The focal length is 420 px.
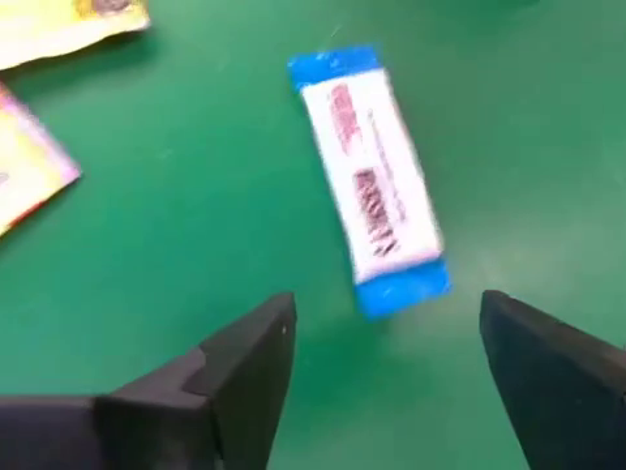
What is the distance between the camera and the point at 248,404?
72 mm

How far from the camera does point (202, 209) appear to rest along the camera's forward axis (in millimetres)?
153

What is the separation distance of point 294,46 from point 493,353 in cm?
13.1

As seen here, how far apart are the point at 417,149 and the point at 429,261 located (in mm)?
44

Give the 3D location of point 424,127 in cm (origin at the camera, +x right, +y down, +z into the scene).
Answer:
(4.4, -4.2, 16.1)

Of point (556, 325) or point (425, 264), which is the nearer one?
point (556, 325)

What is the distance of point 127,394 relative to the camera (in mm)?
59

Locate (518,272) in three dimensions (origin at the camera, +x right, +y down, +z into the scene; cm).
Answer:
(7.8, 1.4, 15.4)

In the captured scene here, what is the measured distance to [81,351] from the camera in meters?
0.145

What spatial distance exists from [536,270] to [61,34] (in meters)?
0.189

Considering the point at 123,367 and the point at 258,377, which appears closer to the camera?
the point at 258,377

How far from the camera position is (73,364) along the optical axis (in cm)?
14.4

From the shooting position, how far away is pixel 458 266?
0.153 meters

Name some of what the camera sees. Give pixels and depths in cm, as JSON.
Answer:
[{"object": "white-blue candy", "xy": [369, 182], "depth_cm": 14.7}]

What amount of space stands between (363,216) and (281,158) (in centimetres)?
3.8

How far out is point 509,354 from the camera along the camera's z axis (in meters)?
0.086

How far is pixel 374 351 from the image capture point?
0.148m
